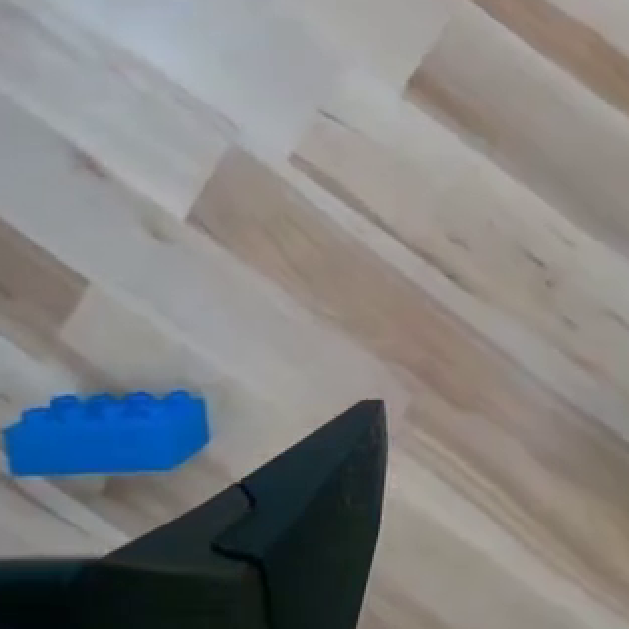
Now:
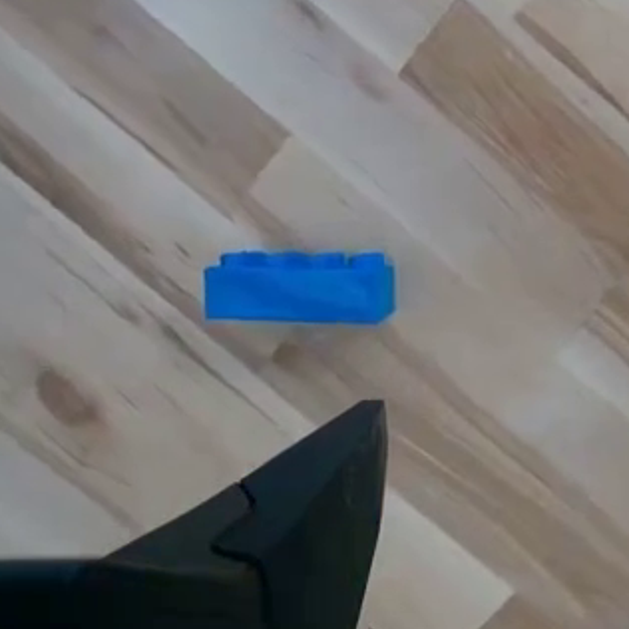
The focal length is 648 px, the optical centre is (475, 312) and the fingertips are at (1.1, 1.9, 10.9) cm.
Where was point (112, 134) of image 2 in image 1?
out of view
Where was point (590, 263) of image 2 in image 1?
[388, 384]
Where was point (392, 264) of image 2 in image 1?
[203, 397]
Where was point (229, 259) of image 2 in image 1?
[32, 416]
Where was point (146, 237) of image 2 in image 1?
out of view
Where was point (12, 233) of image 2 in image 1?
out of view
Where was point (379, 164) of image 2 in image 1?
[177, 304]
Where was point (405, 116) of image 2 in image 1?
[196, 257]
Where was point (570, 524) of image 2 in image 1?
[401, 626]
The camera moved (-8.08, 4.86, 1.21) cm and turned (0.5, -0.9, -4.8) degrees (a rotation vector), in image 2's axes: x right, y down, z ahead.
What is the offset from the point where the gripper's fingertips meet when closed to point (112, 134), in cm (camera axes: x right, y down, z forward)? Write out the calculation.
In image 1: out of view, so can't triangulate
Depth by eye ≈ 26.4 cm
Right of the camera ≈ -15.0 cm
Down from the camera ≈ -7.3 cm
From the fingertips = (right, down, depth) - fingertips = (-15.0, -7.3, 26.4) - (1.1, 1.9, 10.9) = (-16.1, -9.2, 15.5) cm
Between the fingers? no
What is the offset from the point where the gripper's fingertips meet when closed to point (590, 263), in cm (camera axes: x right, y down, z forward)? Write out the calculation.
In image 1: (388, 384)
Lens distortion: small
Corrected for the turn = (388, 384) rotated by (-0.5, 0.9, 4.8) degrees = (392, 382)
Parallax in x = 392 - 590 = -198 px
Pixels from centre = 392 - 475 = -83 px
Depth = (focal length * move right - pixels from centre * move ahead) / parallax = (648 * (-8.08) - (-83) * 1.21) / (-198) = (-5235.84 - (-100.43)) / (-198) = -5135.41 / (-198) = 25.9 cm
Right of the camera = (x - centre x) * depth / focal length = (590 - 475) * 25.9 / 648 = 4.6 cm
Down from the camera = (y - centre y) * depth / focal length = (263 - 312) * 25.9 / 648 = -2.0 cm
From the fingertips = (right, down, depth) - fingertips = (4.6, -2.0, 25.9) - (1.1, 1.9, 10.9) = (3.5, -3.9, 15.0) cm
Between the fingers? no
